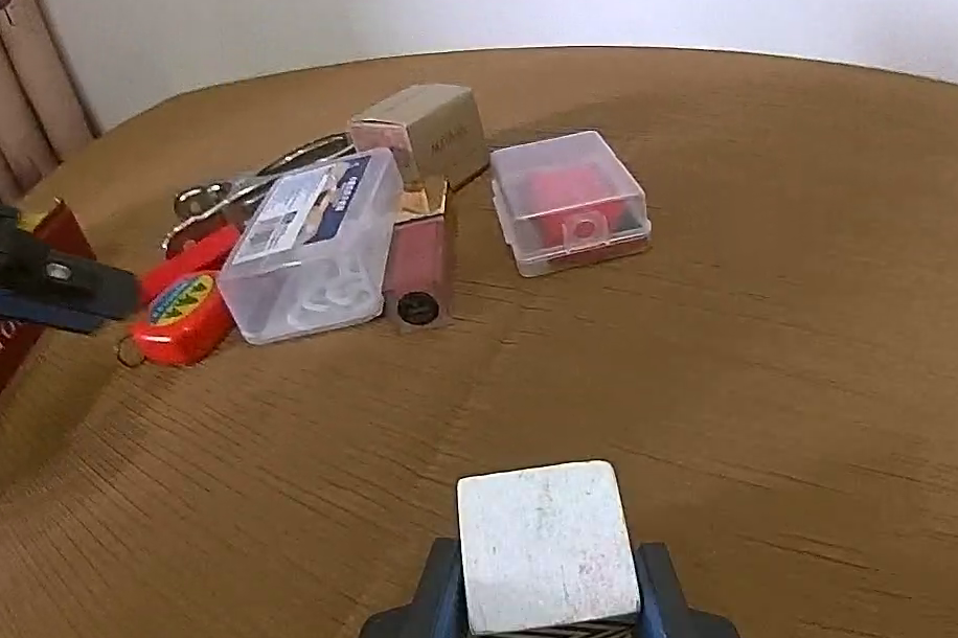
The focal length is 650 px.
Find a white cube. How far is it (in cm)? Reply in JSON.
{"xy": [543, 537], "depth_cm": 11.1}
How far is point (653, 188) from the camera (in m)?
0.257
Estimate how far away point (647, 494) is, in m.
0.159
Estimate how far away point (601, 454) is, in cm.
17.0
